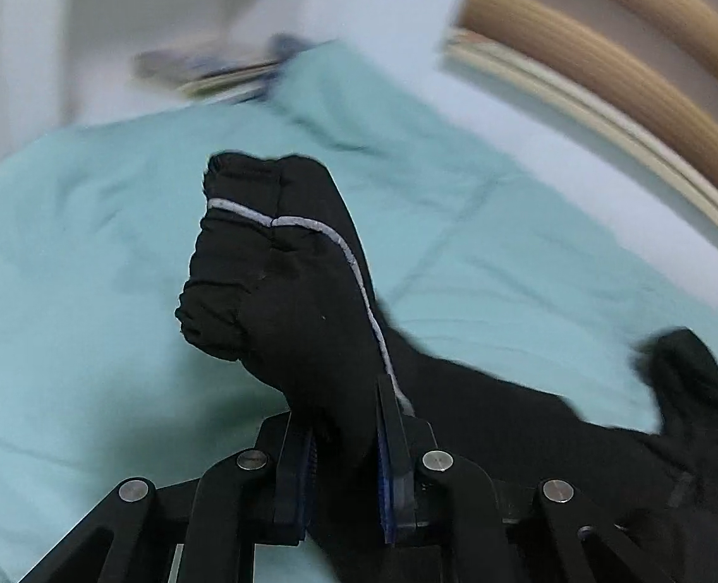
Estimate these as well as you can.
the depth at the slatted wooden panel seen at (642, 41)?
1. 108 millimeters
2. 173 millimeters
3. 444 millimeters
4. 277 millimeters
Answer:
3
distance camera point (121, 109)
1. 565 millimeters
2. 958 millimeters
3. 1624 millimeters
Answer:
1
is point (188, 310) behind point (546, 363) depth-wise
1. Yes
2. No
Answer:
2
Is it point (129, 74) or point (60, 494) that's farther from the camera?
1. point (129, 74)
2. point (60, 494)
Answer:
1
Which one is less deep in the scene, point (643, 327) or point (168, 291)?
1. point (643, 327)
2. point (168, 291)
Answer:
2
